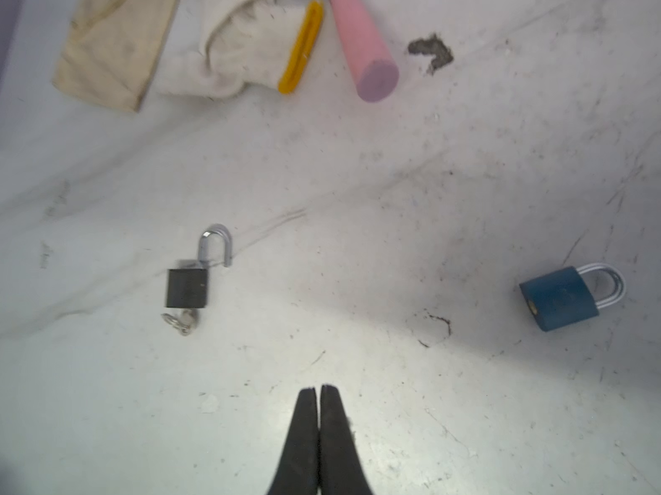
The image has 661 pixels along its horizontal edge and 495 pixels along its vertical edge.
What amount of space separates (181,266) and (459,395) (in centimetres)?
21.6

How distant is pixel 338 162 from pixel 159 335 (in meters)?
0.194

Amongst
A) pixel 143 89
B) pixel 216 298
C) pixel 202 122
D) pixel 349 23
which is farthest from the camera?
pixel 143 89

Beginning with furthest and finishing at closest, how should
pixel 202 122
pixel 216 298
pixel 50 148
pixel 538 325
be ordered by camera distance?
pixel 50 148 > pixel 202 122 > pixel 216 298 > pixel 538 325

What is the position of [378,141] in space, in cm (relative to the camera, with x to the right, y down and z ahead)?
(3.2, -6.8, 19.4)

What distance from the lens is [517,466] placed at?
15.5cm

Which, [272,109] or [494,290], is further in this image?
[272,109]

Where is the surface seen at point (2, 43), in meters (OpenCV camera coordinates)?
(-0.445, -0.259, 0.352)

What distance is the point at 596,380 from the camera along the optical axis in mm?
150

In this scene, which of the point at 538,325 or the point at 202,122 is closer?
the point at 538,325

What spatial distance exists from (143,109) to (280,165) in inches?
6.44

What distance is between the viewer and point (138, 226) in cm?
24.6

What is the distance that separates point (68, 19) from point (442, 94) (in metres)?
0.435

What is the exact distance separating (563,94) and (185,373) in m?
0.306

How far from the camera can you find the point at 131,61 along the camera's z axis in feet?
0.876

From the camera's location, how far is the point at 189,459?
0.206 meters

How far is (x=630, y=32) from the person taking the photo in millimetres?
162

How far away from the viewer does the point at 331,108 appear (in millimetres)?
206

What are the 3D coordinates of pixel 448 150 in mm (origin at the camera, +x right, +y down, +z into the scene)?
(74, -58, 181)

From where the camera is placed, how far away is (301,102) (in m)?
0.214

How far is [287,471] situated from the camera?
6.3 cm

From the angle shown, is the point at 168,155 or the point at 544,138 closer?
the point at 544,138

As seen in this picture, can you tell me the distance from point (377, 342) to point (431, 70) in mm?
171
